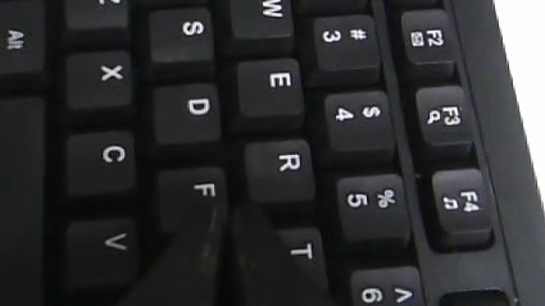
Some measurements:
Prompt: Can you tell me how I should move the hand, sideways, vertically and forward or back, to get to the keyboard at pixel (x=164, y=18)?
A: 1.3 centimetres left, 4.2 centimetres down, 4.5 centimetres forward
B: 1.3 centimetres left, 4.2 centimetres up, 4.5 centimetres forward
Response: B

